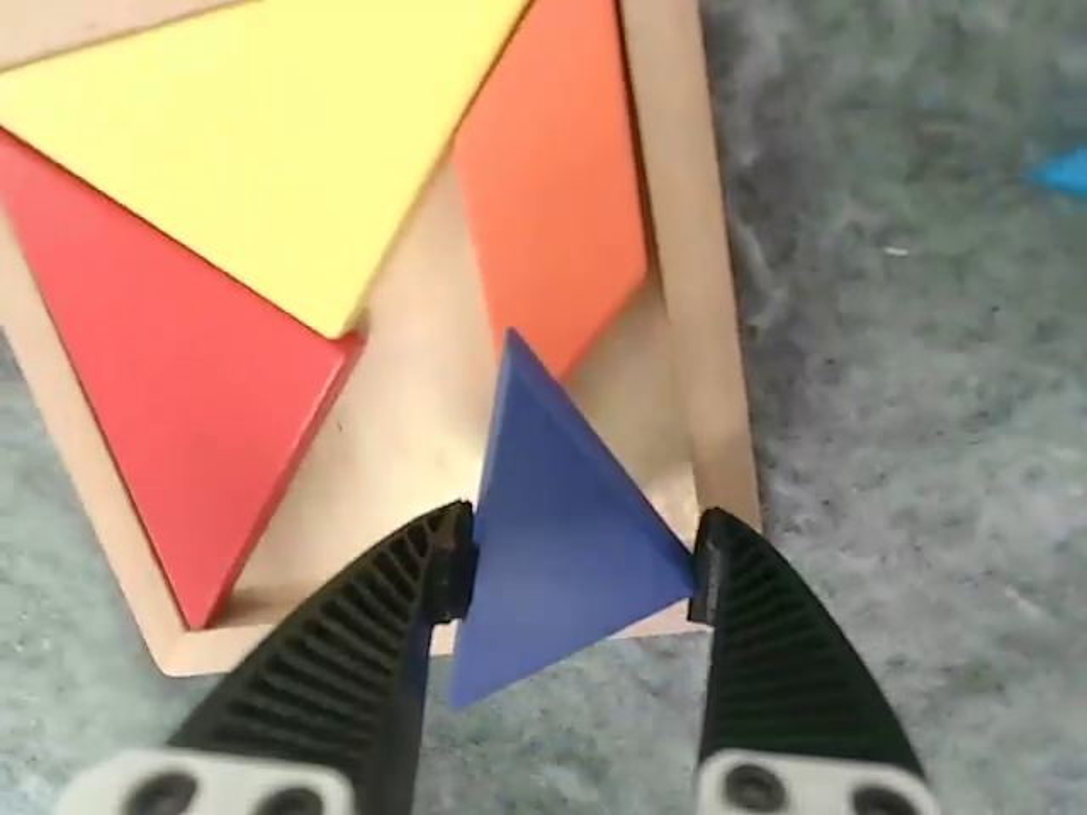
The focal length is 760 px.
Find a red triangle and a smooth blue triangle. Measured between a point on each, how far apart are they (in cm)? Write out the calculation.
Red triangle: at (209, 389), depth: about 12.9 cm
Smooth blue triangle: at (580, 556), depth: about 11.0 cm
Gap in the image plane: about 6.6 cm
Depth gap = 12.9 - 11.0 = 1.9 cm
Straight-line distance = sqrt(gap in the image plane^2 + depth gap^2) = sqrt(6.6^2 + 1.9^2) = 6.9 cm
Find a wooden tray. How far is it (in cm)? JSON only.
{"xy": [658, 386], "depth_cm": 12.6}
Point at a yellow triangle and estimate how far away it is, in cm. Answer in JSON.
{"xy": [274, 131], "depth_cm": 11.3}
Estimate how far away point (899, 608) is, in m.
0.138
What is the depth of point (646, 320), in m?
0.123
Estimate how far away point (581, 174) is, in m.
0.110
